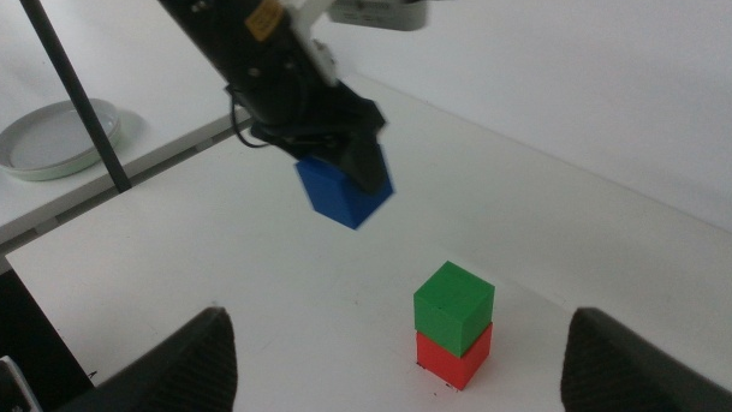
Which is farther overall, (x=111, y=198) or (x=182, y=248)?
(x=111, y=198)

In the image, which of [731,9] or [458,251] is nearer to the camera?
[731,9]

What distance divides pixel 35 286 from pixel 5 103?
0.48m

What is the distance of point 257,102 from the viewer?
0.33 meters

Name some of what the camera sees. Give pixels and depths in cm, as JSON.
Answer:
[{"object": "pale round dish", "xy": [55, 136], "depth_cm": 84.3}]

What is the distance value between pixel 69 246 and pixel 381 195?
1.541 ft

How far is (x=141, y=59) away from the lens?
1056mm

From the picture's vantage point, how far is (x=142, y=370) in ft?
0.29

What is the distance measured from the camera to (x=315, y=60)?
32.1cm

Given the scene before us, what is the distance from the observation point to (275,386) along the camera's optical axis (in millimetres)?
518

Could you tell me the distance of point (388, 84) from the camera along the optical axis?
92.3 cm

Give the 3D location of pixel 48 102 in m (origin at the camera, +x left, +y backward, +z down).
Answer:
(0.547, -0.937, -0.178)

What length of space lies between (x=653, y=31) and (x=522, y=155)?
0.814 ft

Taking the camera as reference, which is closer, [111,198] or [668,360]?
[668,360]

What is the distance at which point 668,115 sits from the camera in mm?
606

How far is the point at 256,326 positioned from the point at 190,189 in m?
0.27

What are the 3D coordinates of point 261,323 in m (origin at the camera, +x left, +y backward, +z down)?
(0.111, -0.573, 0.125)

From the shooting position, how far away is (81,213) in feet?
2.48
